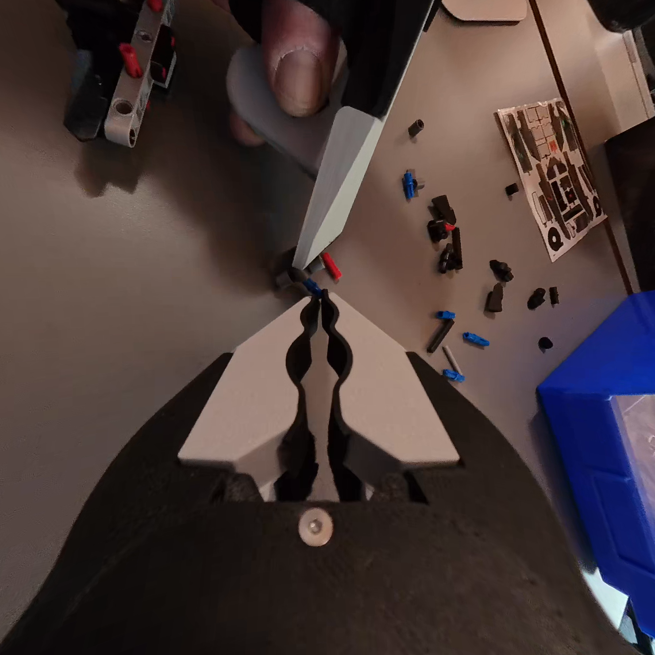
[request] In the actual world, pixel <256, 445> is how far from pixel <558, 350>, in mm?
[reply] Close to 314 mm.
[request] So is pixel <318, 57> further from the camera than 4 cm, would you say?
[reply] yes
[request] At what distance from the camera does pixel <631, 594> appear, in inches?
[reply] Roughly 9.2 in.
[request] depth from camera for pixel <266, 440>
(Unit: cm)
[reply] Looks like 6.7 cm.
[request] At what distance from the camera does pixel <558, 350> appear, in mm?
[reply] I'd say 280 mm.
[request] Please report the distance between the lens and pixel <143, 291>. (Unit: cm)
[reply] Roughly 11.8 cm.
